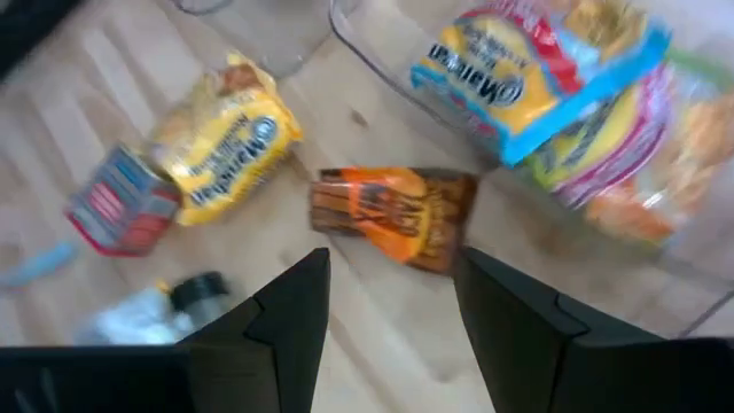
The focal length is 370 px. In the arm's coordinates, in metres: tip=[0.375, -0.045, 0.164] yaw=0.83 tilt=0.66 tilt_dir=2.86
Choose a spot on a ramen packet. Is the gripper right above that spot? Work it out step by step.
Ramen packet: pixel (401, 207)
Going straight down, the gripper lands at: (457, 282)
Gap right in the picture ≈ -0.036 m
Gap up in the picture ≈ 0.054 m
Picture right, in the arm's axes = (cos(yaw), sin(yaw)) = (cos(0.83), sin(0.83)) = (0.675, 0.738)
Picture up, in the arm's axes = (-sin(yaw), cos(yaw)) = (-0.738, 0.675)
Move = gap right × picture right + gap up × picture up = -0.036 × (0.675, 0.738) + 0.054 × (-0.738, 0.675) = (-0.064, 0.010) m
Goal = tip + move = (0.375, -0.045) + (-0.064, 0.010) = (0.311, -0.035) m
Distance to move = √((-0.064)² + 0.010²) = 0.065 m
Lined up (within 0.02 m)? 0.065 ≥ 0.02, so no
